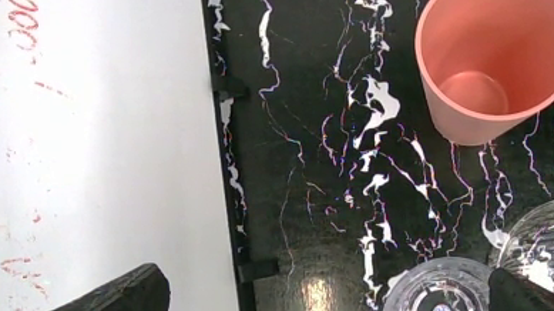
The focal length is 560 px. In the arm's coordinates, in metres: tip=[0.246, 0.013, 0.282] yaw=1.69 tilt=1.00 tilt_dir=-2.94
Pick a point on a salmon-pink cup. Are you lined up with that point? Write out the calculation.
Salmon-pink cup: pixel (497, 43)
Spot straight below the gripper: (376, 273)
Gap right in the image ≈ 0.085 m
Gap up in the image ≈ 0.154 m
Image right, in the arm's axes = (cos(yaw), sin(yaw)) = (cos(1.69), sin(1.69)) = (-0.119, 0.993)
Image up, in the arm's axes = (-sin(yaw), cos(yaw)) = (-0.993, -0.119)
Move = gap right * image right + gap up * image up = 0.085 * (-0.119, 0.993) + 0.154 * (-0.993, -0.119) = (-0.163, 0.066) m
New position = tip + move = (0.246, 0.013) + (-0.163, 0.066) = (0.083, 0.079) m
Length of the move = sqrt((-0.163)^2 + 0.066^2) = 0.176 m
Lined up (within 0.02 m)? 0.176 >= 0.02, so no
